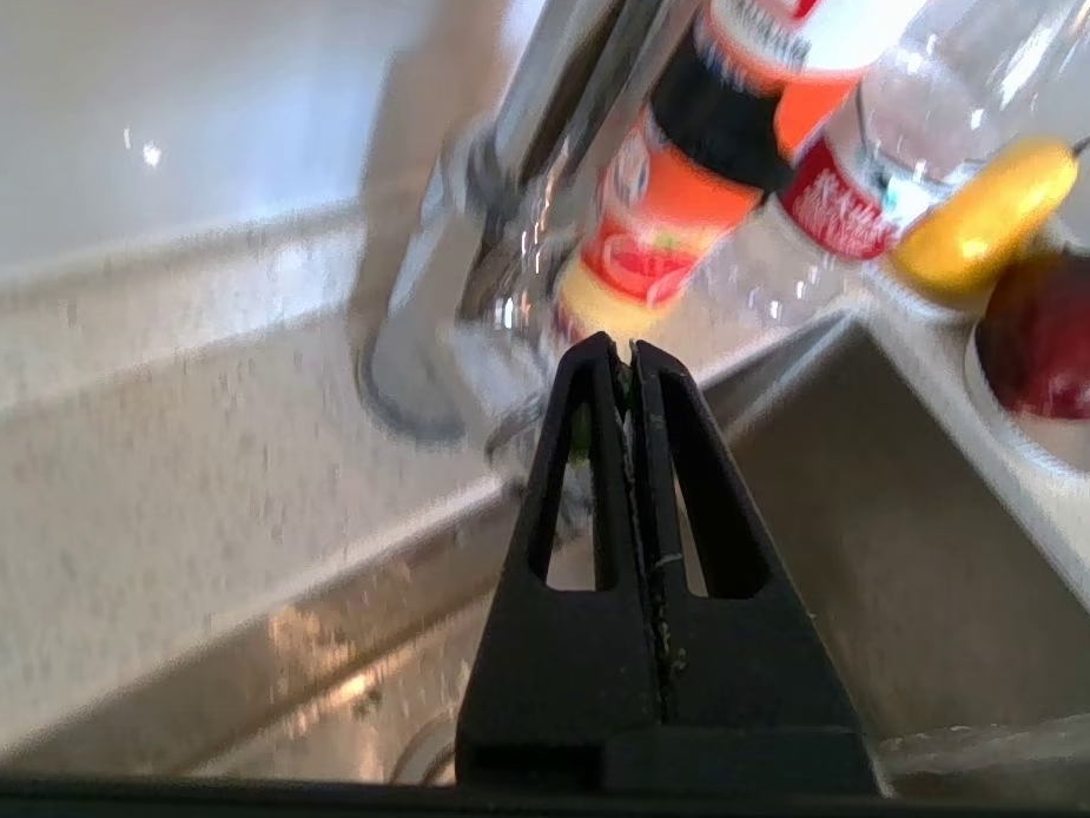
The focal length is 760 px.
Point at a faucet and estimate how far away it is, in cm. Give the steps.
Pixel: (456, 360)
Endpoints: (439, 156), (585, 212)
Span in the image = √((585 - 439)² + (212 - 156)²) = 156 px
Real span ≈ 4.1 cm
Distance = focal length × real span / span in the image = 760 × 4.1 / 156 = 20.0 cm
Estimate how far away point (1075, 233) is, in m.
0.42
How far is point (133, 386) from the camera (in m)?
0.24
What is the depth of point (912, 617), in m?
0.45
